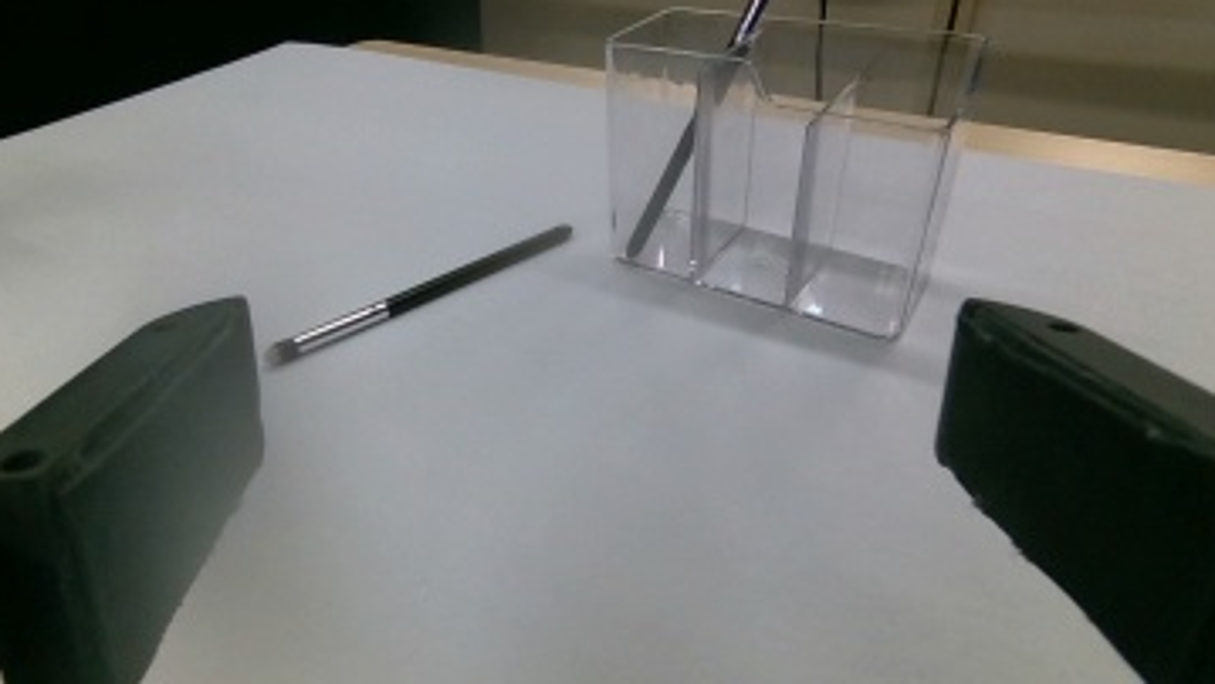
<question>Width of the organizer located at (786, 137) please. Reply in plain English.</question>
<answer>My estimate is 12.8 cm.</answer>
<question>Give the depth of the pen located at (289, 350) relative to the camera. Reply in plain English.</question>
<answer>Roughly 29.4 cm from the viewpoint.</answer>
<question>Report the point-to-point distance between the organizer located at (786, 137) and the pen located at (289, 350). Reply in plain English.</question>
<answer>Around 20.7 cm.</answer>
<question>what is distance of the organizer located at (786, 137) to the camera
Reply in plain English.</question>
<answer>About 26.2 cm from the camera.</answer>
